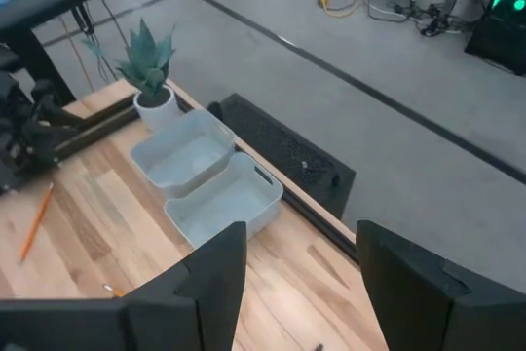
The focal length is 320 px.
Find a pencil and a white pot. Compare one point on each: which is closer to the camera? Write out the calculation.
Pencil: pixel (29, 240), depth: about 62.1 cm
White pot: pixel (157, 116), depth: about 74.7 cm
Comparison: 62.1 < 74.7
Closer to the camera: pencil
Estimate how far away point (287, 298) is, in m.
0.553
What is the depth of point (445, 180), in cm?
172.5
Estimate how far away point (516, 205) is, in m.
1.617
